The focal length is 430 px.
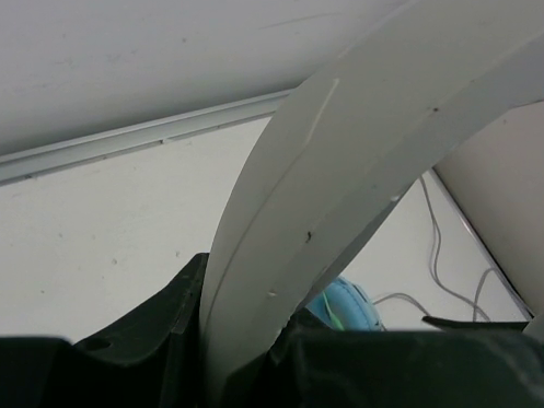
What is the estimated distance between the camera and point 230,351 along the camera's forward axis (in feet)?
0.254

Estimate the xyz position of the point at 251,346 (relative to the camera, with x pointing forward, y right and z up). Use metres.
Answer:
(0.075, -0.004, -0.025)

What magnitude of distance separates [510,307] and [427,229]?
0.208 metres

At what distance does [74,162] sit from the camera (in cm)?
63.6

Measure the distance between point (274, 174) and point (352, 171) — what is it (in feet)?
0.058

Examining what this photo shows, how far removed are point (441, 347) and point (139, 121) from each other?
76.0 centimetres

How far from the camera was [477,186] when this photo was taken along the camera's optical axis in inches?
34.63

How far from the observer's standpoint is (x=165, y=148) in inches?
27.39

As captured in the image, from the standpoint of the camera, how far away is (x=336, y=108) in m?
0.072

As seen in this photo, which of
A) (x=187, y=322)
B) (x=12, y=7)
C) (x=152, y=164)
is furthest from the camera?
(x=152, y=164)

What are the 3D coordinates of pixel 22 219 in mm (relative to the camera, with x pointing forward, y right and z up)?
(565, -343, -21)

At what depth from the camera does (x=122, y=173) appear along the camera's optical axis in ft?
2.128

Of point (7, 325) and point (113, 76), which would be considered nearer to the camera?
point (7, 325)

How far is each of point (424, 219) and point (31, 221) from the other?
670mm

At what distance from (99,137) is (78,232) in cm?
17.3

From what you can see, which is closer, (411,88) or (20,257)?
(411,88)

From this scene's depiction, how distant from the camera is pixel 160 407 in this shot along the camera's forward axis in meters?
0.058

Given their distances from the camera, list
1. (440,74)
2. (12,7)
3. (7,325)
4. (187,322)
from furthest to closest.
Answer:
(7,325)
(12,7)
(187,322)
(440,74)

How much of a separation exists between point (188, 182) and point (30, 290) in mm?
278

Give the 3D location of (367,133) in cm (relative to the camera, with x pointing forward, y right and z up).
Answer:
(6.5, 1.4, 1.0)

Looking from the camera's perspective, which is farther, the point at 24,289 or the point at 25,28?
the point at 24,289

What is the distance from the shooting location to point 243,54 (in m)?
0.725

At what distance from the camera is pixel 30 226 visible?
565 mm
